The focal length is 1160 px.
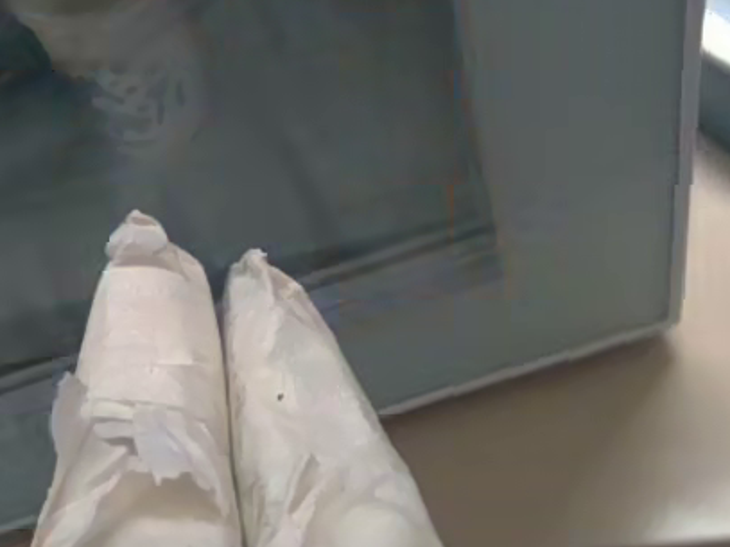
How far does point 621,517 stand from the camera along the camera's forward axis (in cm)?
45.5

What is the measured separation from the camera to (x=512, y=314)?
47.3 centimetres

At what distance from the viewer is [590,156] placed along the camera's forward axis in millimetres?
422

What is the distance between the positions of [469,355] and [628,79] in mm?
133

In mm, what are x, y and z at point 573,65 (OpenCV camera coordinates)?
(62, -64, 393)

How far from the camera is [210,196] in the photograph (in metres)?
0.475

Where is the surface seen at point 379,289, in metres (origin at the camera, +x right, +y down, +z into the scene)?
(0.004, 0.007, 0.464)

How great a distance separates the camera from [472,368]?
489 millimetres

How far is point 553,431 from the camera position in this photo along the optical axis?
47.8 centimetres

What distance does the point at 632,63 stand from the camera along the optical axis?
0.395 meters

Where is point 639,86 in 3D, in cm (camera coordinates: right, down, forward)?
(8.4, -5.8, 40.2)

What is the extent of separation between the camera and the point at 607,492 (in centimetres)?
46.2

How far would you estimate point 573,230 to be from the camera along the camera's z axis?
0.447 metres
